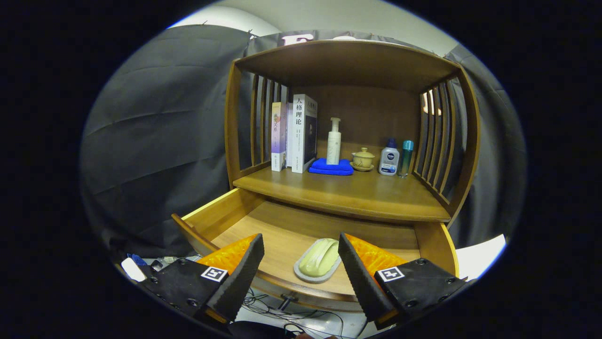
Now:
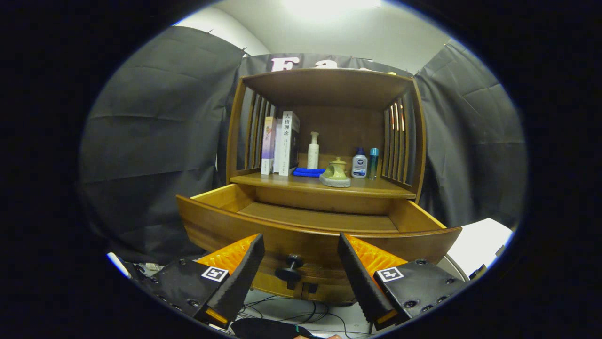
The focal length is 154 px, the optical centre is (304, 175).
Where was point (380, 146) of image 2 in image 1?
[415, 138]
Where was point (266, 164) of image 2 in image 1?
[277, 159]
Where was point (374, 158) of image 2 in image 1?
[407, 153]
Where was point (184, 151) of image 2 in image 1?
[195, 141]
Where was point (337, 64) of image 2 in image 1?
[357, 39]
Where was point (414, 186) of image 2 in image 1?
[452, 205]
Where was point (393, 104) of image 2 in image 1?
[432, 89]
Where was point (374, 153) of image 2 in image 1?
[408, 147]
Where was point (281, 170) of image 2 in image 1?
[294, 166]
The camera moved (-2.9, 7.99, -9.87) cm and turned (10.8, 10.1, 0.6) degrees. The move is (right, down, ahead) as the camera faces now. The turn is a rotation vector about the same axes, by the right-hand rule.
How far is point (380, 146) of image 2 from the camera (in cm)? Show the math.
Same point in image 1: (415, 138)
Lens distortion: too large to triangulate
Estimated depth ≈ 65.3 cm
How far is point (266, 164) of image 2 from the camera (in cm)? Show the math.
Same point in image 1: (277, 159)
Lens distortion: small
Corrected for the turn = (277, 159) rotated by (-10.8, -10.1, -0.6) degrees = (248, 189)
Shift in y = 189 - 164 = 25 px
Pixels from centre = 189 - 175 = 14 px
Depth = (focal length · move down - pixels from centre · move ahead) / shift = (154 · 7.99 - 14 · (-9.87)) / 25 = (1230.46 - (-138.18)) / 25 = 1368.64 / 25 = 54.7 cm
